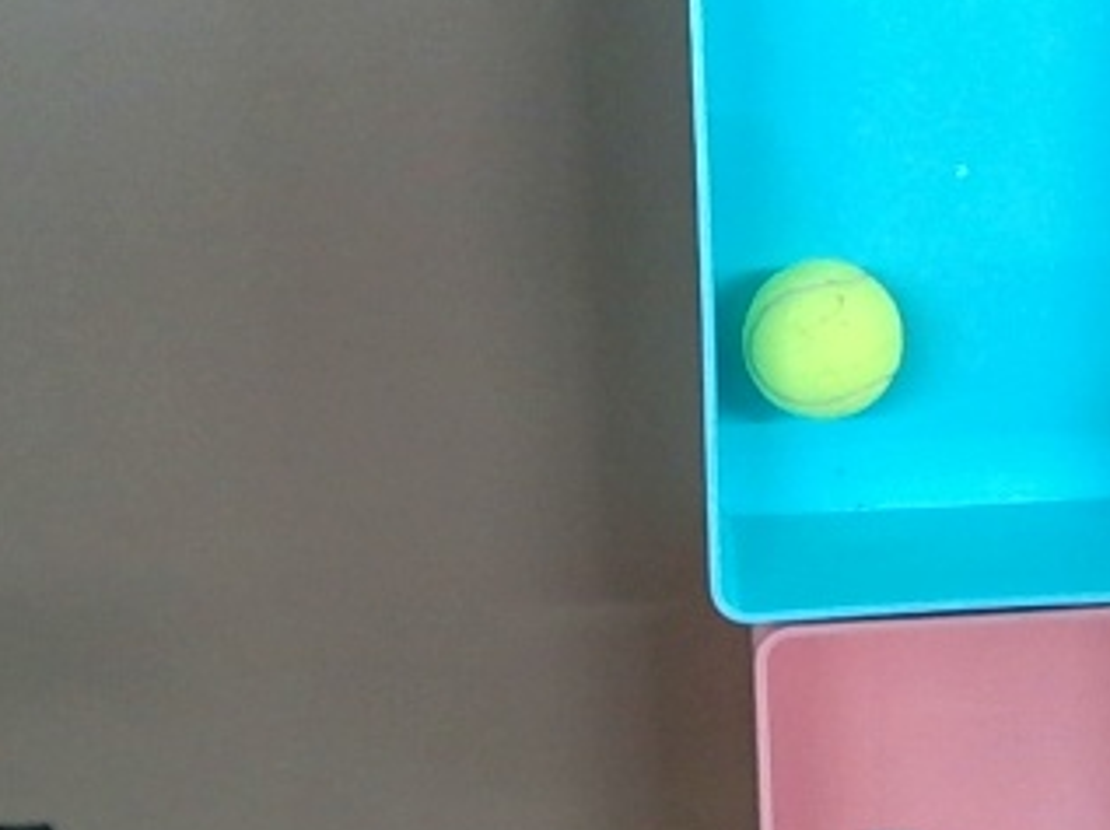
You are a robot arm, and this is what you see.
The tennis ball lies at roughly 0.544 m from the camera.
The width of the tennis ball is 0.064 m.
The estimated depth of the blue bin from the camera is 0.579 m.
